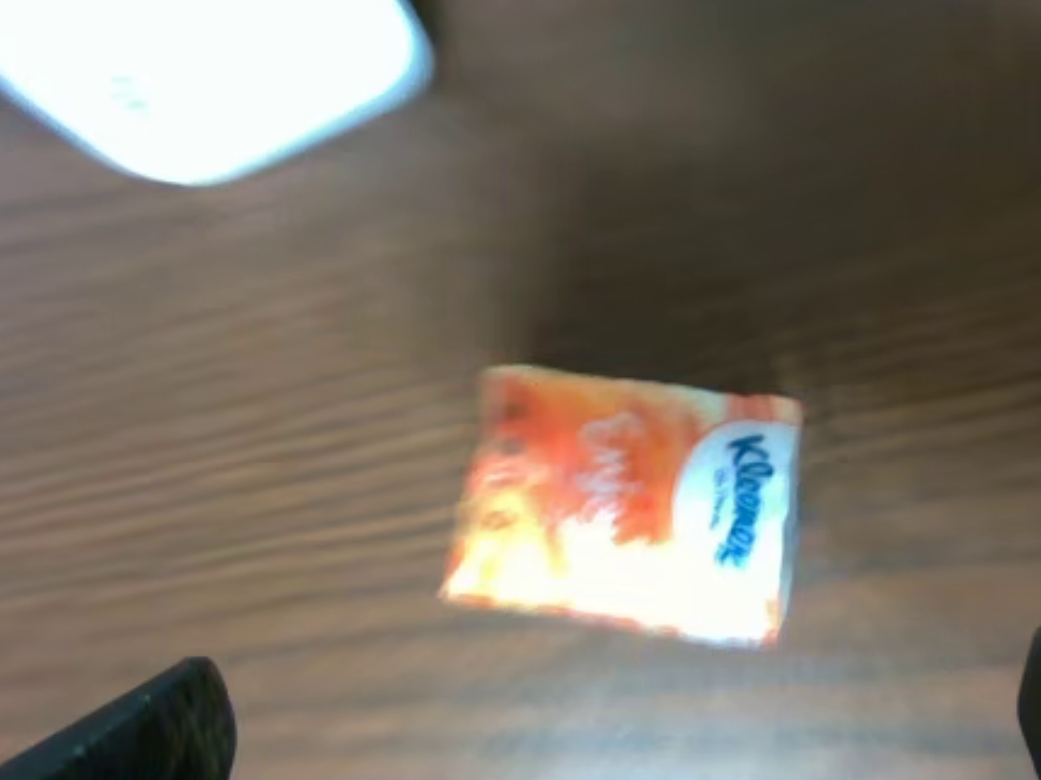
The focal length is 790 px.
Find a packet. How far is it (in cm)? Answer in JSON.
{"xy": [628, 502], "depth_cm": 16.0}
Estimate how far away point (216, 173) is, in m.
0.208
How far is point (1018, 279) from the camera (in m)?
0.182
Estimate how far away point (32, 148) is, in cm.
22.5
